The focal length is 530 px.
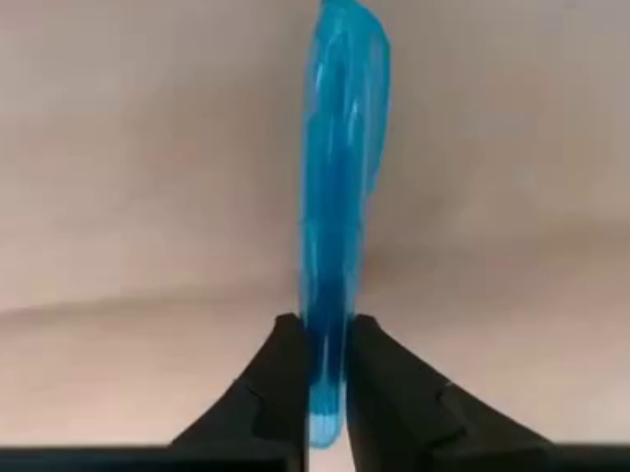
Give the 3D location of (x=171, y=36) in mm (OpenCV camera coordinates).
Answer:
(-27, -37, 97)

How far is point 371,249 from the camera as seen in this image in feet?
0.38

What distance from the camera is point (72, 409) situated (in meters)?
0.14

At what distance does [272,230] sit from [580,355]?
7.7 centimetres

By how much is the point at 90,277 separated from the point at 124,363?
0.03m

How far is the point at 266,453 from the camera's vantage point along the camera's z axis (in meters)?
0.04

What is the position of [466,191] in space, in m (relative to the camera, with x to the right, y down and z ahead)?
(0.030, -0.009, 0.108)

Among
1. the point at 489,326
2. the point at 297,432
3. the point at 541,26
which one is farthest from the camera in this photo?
the point at 489,326

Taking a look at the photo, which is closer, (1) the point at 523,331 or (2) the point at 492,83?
(2) the point at 492,83

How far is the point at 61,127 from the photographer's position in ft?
0.34

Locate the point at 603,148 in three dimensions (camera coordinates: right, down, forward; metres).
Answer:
(0.055, -0.016, 0.104)

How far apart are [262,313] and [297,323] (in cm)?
2.3

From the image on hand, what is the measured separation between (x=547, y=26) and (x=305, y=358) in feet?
0.23

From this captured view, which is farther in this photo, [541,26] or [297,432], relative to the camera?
[541,26]

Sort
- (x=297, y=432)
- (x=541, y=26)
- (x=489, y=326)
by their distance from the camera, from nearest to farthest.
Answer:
(x=297, y=432) → (x=541, y=26) → (x=489, y=326)

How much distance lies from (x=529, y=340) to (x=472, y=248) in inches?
1.12

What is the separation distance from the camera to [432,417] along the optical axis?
0.215 feet

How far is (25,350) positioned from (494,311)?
0.380ft

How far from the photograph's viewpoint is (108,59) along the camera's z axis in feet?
0.33

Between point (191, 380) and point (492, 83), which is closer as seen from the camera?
point (492, 83)

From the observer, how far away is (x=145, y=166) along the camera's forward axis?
10.8 centimetres

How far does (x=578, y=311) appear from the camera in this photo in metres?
0.12

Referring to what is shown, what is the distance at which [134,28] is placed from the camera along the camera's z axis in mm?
97
